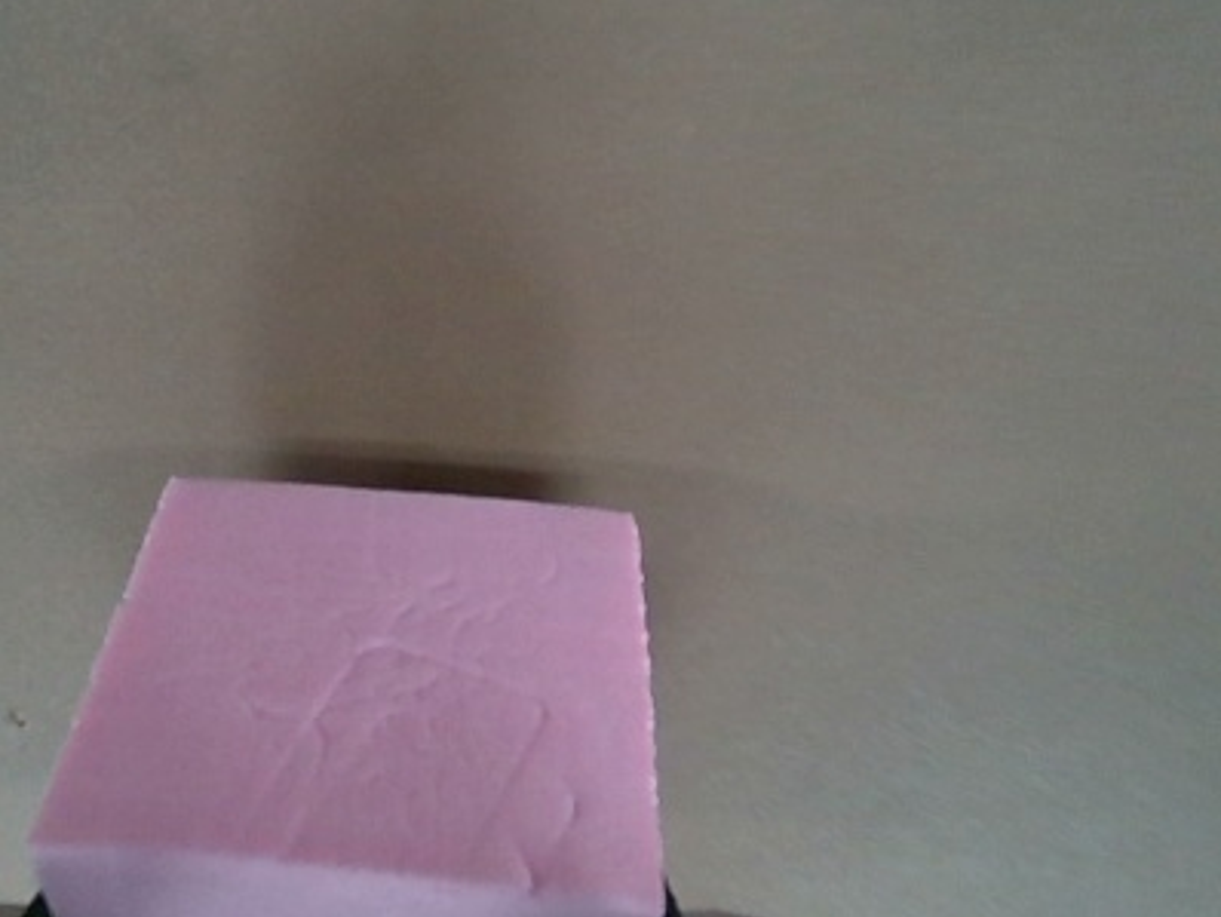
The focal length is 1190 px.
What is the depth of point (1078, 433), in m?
0.17
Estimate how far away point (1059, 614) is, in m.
0.18
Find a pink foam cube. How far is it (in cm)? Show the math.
Location: (351, 832)
Endpoints: (38, 821), (654, 821)
Size in the image = 654 - 38 = 616 px
Real size ≈ 6.0 cm
Distance from the camera = focal length × real size / size in the image = 1190 × 6.0 / 616 = 11.6 cm
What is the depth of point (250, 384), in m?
0.17
